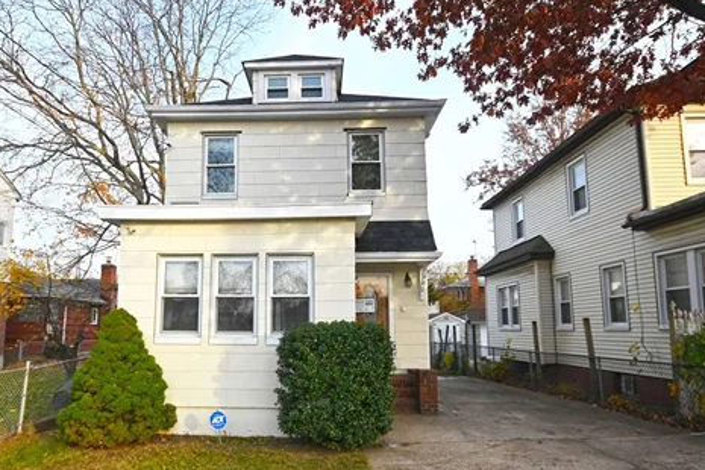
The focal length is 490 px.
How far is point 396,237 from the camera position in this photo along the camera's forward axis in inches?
391

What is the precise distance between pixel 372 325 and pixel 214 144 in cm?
659

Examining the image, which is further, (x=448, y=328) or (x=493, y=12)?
(x=448, y=328)

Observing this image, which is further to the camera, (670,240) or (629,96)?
(670,240)

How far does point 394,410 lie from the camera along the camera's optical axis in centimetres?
918

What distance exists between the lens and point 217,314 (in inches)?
292

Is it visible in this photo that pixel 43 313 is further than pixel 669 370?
Yes

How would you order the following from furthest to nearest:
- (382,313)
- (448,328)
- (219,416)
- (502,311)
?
(448,328) → (502,311) → (382,313) → (219,416)

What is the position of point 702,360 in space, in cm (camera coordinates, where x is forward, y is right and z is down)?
(840, 553, 203)

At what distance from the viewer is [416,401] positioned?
922cm

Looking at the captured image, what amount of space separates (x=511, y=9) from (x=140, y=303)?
6.76 meters

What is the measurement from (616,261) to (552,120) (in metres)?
14.4

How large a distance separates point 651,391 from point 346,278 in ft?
24.7

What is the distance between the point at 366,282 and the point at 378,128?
3.52m

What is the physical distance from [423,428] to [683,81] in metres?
5.85

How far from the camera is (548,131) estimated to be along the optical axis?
84.5ft

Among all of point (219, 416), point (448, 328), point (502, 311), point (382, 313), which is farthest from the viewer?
point (448, 328)

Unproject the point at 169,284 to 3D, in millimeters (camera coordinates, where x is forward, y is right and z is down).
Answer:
(7503, -2951, 794)

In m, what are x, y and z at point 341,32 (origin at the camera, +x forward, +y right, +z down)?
(7.19, -0.19, -2.86)

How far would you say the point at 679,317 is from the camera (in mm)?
9281

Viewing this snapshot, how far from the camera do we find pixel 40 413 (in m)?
8.03

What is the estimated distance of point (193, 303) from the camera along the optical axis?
746 cm

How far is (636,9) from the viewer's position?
7.11 m
